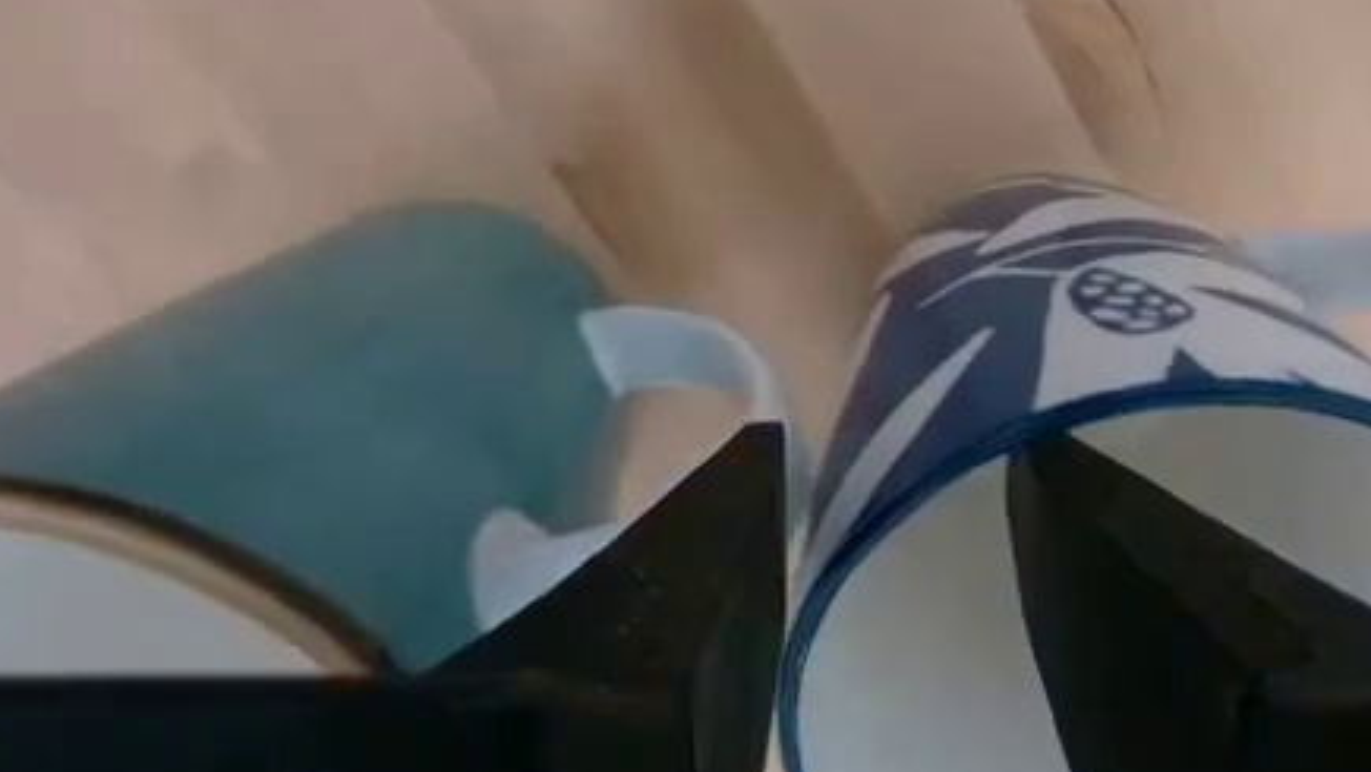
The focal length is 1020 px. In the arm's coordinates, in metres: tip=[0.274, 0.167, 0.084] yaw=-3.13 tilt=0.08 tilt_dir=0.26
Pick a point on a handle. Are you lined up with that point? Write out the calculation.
Handle: at (653, 345)
Going straight down, the gripper lands at: (910, 202)
Error right in the image ~ -0.043 m
Error up in the image ~ -0.018 m
Image right, in the arm's axes = (cos(yaw), sin(yaw)) = (cos(-3.13), sin(-3.13)) = (-1.000, -0.012)
Image up, in the arm's axes = (-sin(yaw), cos(yaw)) = (0.012, -1.000)
Move = error right * image right + error up * image up = -0.043 * (-1.000, -0.012) + (-0.018) * (0.012, -1.000) = (0.043, 0.019) m
New position = tip + move = (0.274, 0.167) + (0.043, 0.019) = (0.317, 0.186) m
Distance to move = sqrt(0.043**2 + 0.019**2) = 0.047 m
Lined up (within 0.02 m)? 0.047 >= 0.02, so no
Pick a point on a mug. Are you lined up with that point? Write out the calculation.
Mug: at (1082, 319)
Going straight down, the gripper lands at: (910, 202)
Error right in the image ~ 0.018 m
Error up in the image ~ 0.015 m, after correcting for the viewing angle (in raw pixels, the point is below the landing spot)
Image right, in the arm's axes = (cos(yaw), sin(yaw)) = (cos(-3.13), sin(-3.13)) = (-1.000, -0.012)
Image up, in the arm's axes = (-sin(yaw), cos(yaw)) = (0.012, -1.000)
Move = error right * image right + error up * image up = 0.018 * (-1.000, -0.012) + 0.015 * (0.012, -1.000) = (-0.018, -0.015) m
New position = tip + move = (0.274, 0.167) + (-0.018, -0.015) = (0.256, 0.152) m
Distance to move = sqrt((-0.018)**2 + (-0.015)**2) = 0.023 m
Lined up (within 0.02 m)? 0.023 >= 0.02, so no
